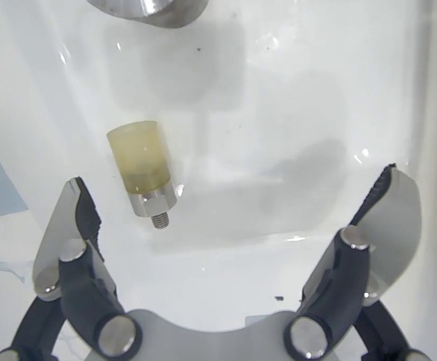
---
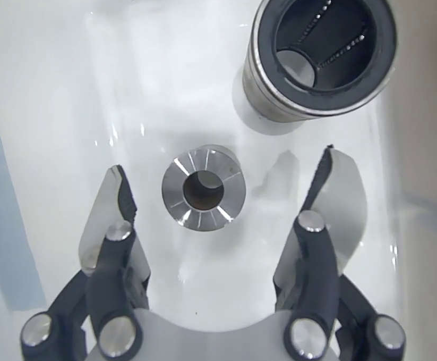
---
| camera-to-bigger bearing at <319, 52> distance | 12.4 centimeters. |
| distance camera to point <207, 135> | 15.9 centimeters. |
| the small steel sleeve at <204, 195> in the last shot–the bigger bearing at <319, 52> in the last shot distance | 9.3 centimeters. |
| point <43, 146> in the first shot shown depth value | 14.5 centimeters. |
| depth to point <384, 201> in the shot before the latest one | 8.7 centimeters. |
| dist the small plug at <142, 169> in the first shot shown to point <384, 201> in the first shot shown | 10.7 centimeters. |
